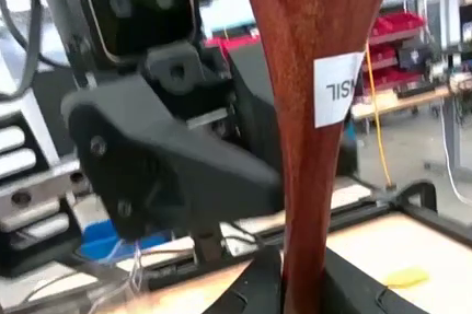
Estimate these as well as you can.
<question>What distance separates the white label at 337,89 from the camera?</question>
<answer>7 centimetres</answer>
